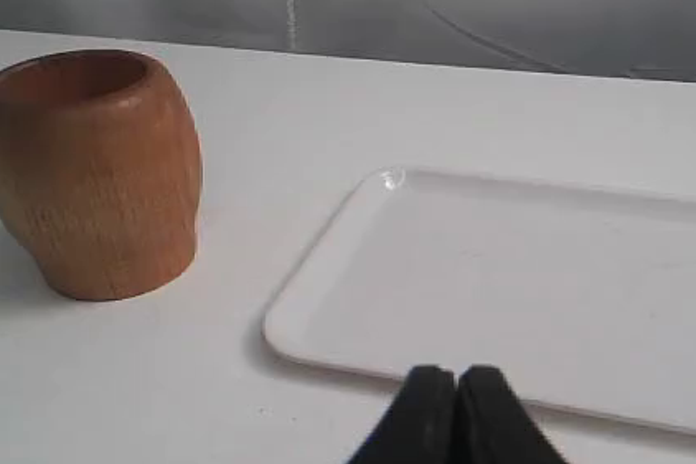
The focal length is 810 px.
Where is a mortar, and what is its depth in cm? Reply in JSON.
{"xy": [86, 175], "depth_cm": 38.7}
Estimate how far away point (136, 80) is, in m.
0.43
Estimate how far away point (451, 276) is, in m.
0.46
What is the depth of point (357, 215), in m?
0.51
